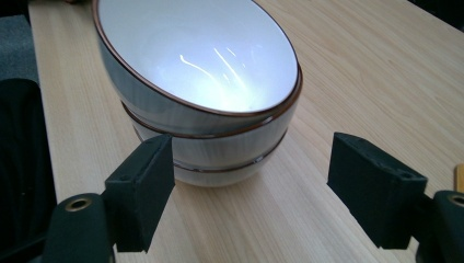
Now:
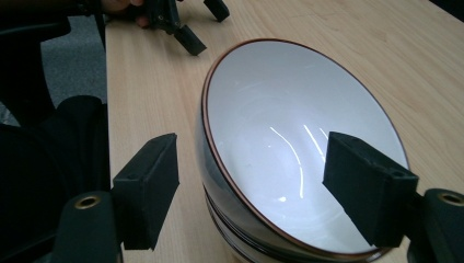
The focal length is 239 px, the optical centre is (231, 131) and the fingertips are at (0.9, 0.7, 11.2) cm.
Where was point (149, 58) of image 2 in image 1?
[81, 31]
